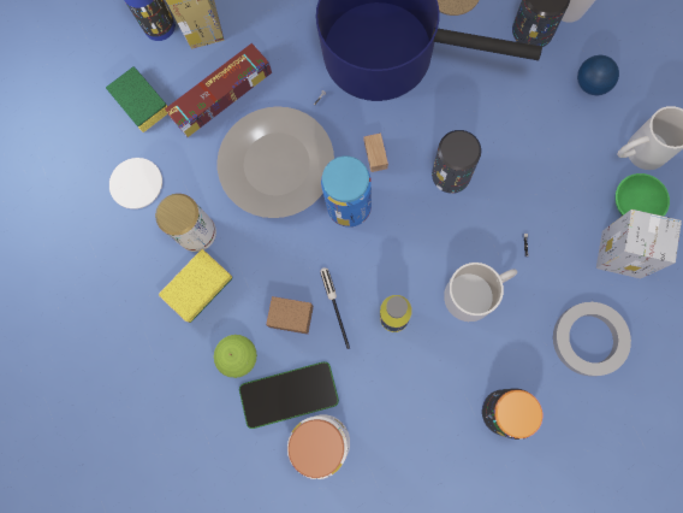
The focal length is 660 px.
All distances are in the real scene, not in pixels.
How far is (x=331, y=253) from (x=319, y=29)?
0.363 meters

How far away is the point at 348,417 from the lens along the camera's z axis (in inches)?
41.07

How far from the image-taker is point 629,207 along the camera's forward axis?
42.77 inches

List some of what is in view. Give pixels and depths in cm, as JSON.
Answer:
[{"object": "plate", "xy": [274, 161], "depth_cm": 113.4}, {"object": "bottle", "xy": [395, 313], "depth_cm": 94.2}, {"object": "phone", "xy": [289, 395], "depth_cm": 104.7}]

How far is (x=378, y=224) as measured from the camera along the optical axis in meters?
1.106

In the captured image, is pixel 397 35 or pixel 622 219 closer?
pixel 622 219

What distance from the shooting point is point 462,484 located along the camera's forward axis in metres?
1.014

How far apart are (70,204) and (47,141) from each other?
0.413 feet

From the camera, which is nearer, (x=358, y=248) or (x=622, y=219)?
(x=622, y=219)

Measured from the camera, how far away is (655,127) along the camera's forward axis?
1.090 metres

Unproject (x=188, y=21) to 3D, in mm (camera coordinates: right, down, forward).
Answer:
(-257, -395, 1110)

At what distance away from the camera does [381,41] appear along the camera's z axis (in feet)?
3.845

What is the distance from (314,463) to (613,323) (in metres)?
0.511

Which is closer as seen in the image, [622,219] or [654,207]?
[622,219]

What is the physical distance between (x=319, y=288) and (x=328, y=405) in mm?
187

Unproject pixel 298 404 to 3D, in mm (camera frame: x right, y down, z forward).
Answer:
(-67, 231, 1043)

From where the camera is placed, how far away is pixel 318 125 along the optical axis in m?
1.131

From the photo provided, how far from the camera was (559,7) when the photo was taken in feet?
3.454
